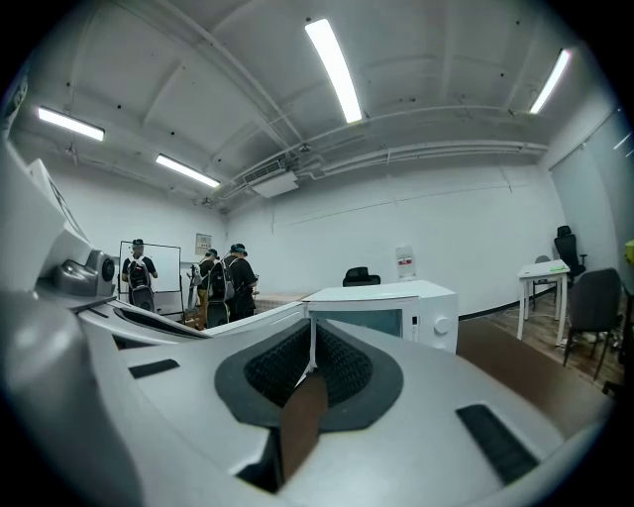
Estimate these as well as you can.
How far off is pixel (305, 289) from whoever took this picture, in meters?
~2.86 m.

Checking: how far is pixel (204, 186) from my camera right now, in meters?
~2.95 m.

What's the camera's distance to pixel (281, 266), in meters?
~3.13 m.

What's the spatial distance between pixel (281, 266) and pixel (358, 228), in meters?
~1.74 m.

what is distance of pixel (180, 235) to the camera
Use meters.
~2.84 m.

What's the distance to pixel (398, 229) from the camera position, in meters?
~2.29 m.

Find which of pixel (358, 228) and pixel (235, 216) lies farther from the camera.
Pixel (235, 216).

